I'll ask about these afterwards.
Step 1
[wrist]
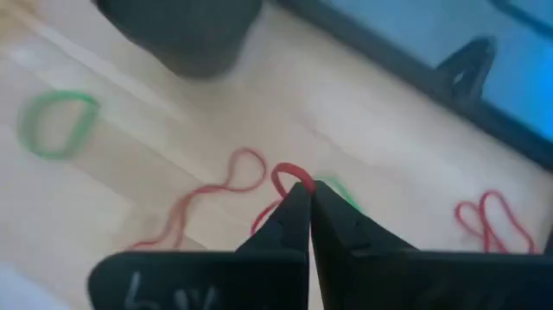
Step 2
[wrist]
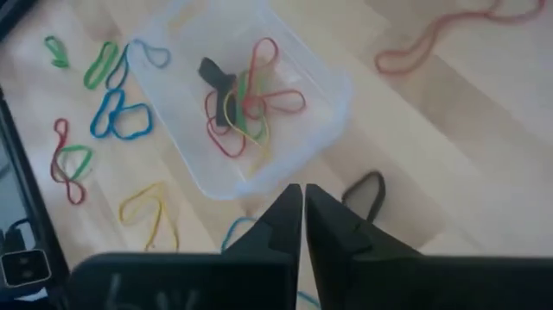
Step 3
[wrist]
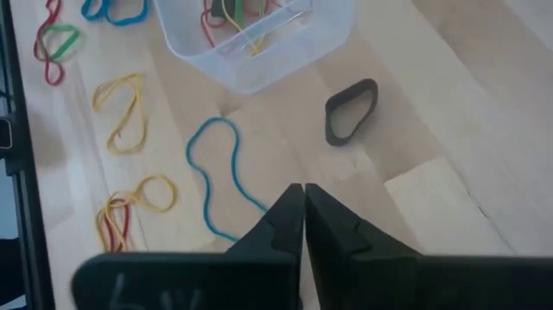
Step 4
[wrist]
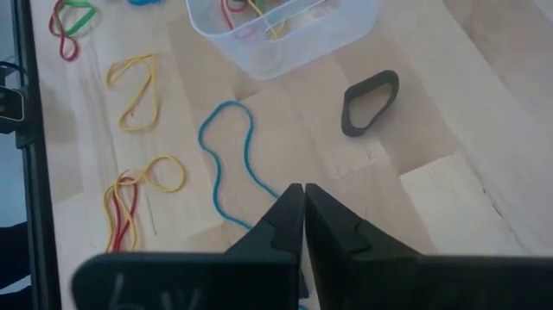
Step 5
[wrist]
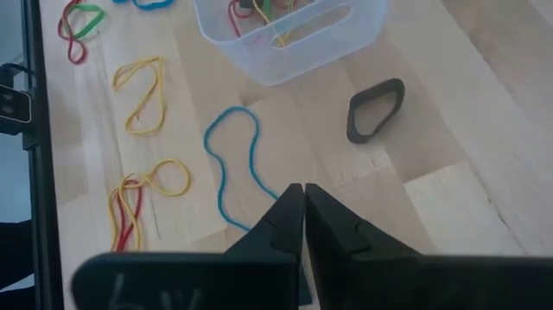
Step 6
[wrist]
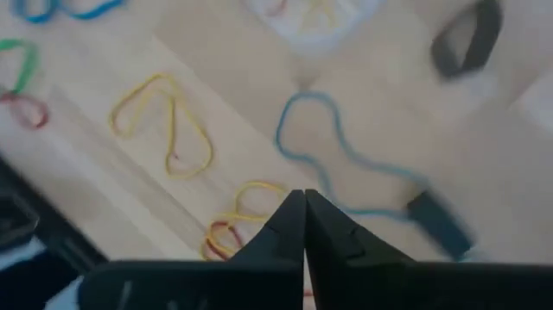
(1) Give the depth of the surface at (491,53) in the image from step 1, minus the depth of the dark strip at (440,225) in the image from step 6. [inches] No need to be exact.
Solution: 3 inches
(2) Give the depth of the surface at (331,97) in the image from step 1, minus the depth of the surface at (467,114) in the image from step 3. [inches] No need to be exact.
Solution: 3 inches
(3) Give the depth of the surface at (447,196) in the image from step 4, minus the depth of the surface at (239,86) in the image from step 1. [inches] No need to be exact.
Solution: -3 inches
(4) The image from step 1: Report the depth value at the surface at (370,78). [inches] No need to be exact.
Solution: 12 inches
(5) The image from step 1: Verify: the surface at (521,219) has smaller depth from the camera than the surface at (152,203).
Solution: no
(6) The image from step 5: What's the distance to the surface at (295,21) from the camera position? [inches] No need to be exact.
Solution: 7 inches
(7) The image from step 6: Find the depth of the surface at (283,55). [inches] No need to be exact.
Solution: 9 inches
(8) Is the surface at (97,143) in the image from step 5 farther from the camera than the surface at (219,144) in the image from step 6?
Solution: yes
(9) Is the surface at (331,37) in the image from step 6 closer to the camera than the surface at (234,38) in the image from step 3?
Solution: no
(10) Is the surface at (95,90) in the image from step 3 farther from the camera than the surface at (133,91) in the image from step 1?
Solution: yes
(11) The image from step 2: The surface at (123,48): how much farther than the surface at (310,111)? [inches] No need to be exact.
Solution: 4 inches
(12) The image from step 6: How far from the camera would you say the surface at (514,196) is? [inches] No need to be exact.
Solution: 8 inches
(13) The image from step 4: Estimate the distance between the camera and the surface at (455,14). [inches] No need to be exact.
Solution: 9 inches
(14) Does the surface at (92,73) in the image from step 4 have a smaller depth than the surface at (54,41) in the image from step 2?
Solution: yes
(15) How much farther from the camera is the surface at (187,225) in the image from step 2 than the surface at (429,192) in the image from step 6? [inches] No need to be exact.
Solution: 4 inches
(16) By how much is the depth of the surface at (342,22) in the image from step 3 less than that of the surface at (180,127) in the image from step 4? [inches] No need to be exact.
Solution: 2 inches
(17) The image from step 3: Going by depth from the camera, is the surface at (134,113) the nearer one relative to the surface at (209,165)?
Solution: no
